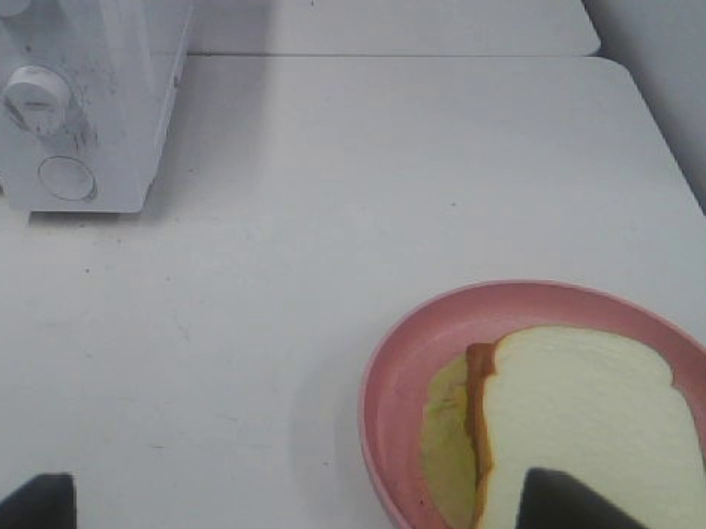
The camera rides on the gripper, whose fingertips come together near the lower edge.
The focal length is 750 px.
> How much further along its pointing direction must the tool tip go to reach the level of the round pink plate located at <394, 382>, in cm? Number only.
28.1
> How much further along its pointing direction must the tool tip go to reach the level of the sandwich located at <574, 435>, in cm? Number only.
21.2
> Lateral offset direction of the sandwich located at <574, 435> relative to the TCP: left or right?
right
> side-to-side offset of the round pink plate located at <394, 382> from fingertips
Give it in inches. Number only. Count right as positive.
+2.4
